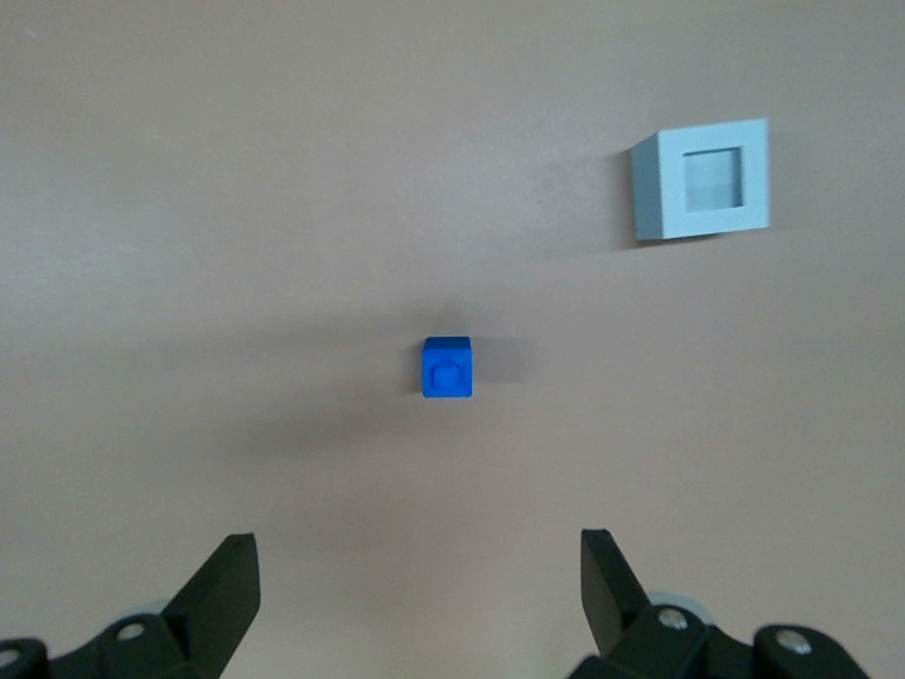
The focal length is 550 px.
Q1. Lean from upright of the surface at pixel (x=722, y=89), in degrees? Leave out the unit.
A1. 90

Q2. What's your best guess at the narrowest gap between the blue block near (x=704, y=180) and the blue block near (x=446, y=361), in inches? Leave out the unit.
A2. 7.5

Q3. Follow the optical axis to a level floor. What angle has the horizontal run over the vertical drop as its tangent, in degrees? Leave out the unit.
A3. 9

